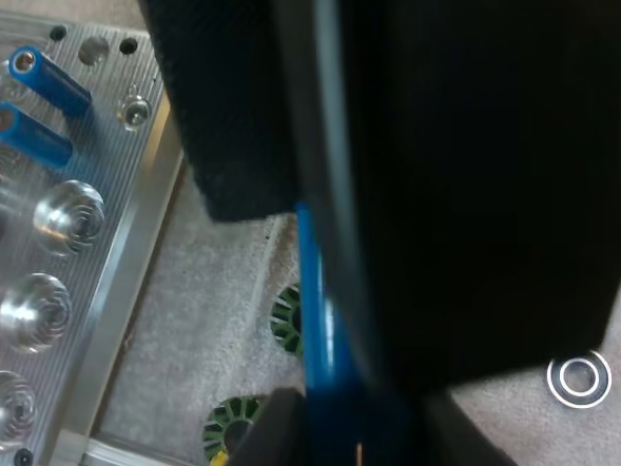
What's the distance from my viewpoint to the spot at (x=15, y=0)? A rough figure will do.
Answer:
About 46 cm.
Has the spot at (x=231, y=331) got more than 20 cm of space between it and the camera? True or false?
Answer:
True.
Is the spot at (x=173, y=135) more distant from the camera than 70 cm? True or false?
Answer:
False.
